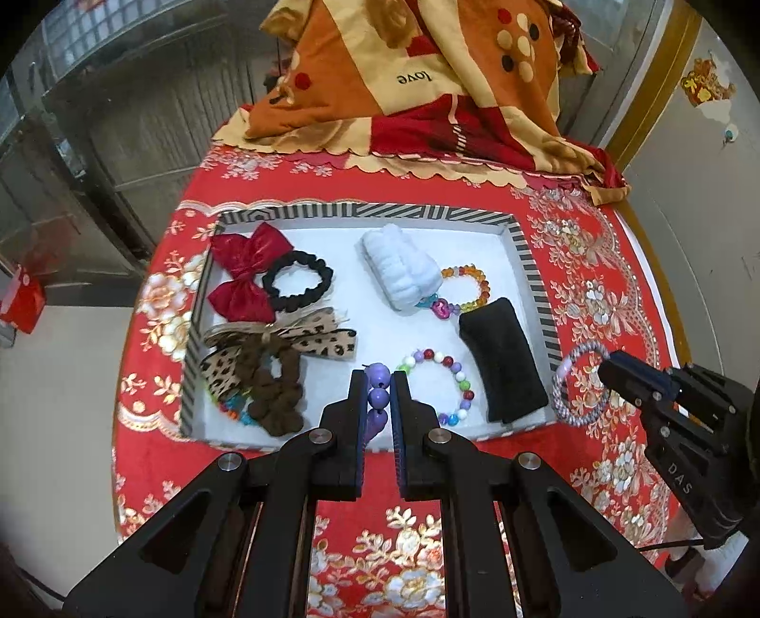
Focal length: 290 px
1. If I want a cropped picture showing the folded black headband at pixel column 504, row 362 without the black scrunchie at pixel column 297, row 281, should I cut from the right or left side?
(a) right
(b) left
b
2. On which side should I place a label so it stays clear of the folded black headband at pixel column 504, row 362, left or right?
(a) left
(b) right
a
